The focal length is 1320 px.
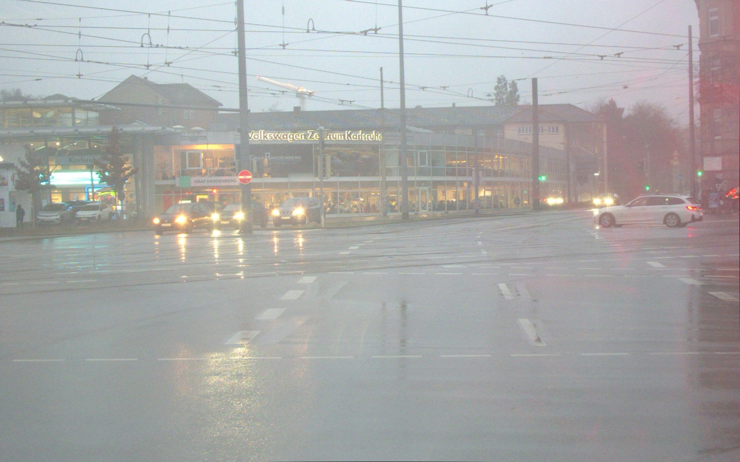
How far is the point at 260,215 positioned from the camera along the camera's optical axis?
57.3m

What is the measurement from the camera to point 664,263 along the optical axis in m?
28.0

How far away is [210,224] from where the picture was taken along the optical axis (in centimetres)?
5704

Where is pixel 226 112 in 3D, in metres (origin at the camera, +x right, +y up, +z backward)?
(-6.10, 4.86, -56.88)

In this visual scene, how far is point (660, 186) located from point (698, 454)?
186 feet

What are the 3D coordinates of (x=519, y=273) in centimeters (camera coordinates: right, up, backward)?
(290, -90, -2520)

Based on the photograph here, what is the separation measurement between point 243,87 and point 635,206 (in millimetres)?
17753

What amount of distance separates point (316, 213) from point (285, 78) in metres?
5.93

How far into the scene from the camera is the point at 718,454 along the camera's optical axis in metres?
8.10

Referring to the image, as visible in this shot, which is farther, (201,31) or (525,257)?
(201,31)

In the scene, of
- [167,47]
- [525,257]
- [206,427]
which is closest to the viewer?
[206,427]

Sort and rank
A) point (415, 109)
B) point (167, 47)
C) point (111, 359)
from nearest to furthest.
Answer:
point (111, 359) → point (167, 47) → point (415, 109)

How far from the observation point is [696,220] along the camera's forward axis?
56205 mm

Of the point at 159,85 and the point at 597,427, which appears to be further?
the point at 159,85

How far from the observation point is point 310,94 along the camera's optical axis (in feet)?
187

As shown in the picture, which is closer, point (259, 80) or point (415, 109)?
point (259, 80)

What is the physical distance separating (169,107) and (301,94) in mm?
6094

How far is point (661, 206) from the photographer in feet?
187

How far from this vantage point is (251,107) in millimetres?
57003

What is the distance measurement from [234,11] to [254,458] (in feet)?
165

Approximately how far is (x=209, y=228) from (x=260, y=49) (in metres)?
7.99

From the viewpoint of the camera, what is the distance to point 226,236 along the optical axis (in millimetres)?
56950

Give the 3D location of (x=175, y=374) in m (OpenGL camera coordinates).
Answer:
(-1.71, -1.32, -11.75)
